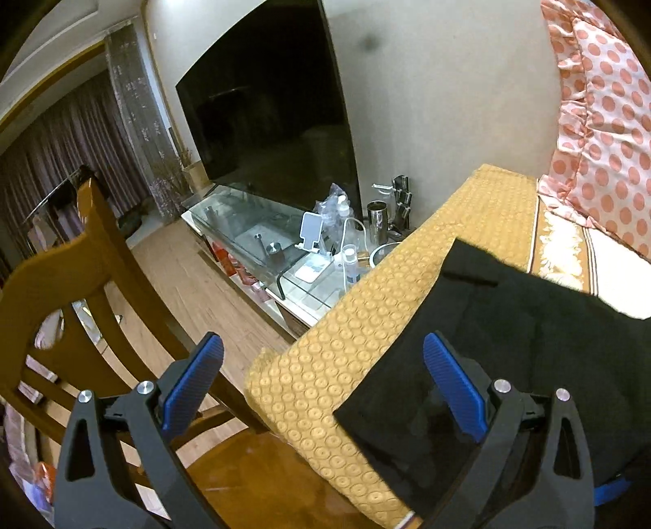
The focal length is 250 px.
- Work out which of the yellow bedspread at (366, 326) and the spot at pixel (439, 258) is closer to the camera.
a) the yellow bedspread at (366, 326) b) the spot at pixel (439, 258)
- a) the yellow bedspread at (366, 326)
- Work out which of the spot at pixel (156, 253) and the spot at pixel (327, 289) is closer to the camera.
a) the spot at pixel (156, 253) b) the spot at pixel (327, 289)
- b) the spot at pixel (327, 289)
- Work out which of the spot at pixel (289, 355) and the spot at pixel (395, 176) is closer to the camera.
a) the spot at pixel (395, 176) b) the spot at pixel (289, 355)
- b) the spot at pixel (289, 355)
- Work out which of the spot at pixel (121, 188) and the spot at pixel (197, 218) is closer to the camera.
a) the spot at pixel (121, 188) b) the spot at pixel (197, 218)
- b) the spot at pixel (197, 218)
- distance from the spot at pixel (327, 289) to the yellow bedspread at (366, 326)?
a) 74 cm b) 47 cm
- b) 47 cm
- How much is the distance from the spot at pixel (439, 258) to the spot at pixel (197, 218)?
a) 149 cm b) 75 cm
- a) 149 cm
